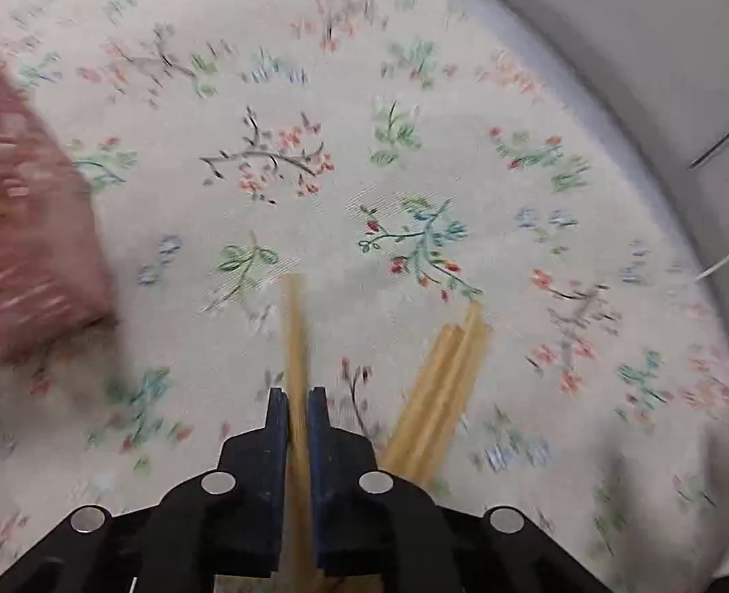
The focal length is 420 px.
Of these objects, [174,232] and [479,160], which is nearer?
[174,232]

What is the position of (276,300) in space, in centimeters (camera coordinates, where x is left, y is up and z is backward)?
(3.3, -0.2, -15.7)

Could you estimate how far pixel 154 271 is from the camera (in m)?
0.153

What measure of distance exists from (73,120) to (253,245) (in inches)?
5.01

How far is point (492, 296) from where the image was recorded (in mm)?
171

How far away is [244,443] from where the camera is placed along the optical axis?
9.5cm

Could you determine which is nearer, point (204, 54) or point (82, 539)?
point (82, 539)

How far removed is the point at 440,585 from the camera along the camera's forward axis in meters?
0.053

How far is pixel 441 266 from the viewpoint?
171 millimetres

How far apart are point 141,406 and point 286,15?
8.57 inches

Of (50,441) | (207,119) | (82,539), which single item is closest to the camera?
(82,539)

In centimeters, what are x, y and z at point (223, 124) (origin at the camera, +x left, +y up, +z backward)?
(6.4, 8.2, -17.7)

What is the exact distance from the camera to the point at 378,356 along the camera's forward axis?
15.6cm

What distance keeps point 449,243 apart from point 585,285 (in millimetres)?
72

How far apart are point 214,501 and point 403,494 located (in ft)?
0.121

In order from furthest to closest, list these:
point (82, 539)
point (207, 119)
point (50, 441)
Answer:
1. point (207, 119)
2. point (50, 441)
3. point (82, 539)

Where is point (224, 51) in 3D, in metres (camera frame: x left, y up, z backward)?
(0.070, 0.132, -0.188)

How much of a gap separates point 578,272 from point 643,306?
0.149 ft

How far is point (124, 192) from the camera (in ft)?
0.528

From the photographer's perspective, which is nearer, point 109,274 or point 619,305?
point 109,274

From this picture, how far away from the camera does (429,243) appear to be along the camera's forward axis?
0.173 m

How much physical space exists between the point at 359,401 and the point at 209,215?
0.317ft

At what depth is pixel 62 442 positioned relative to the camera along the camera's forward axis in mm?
126
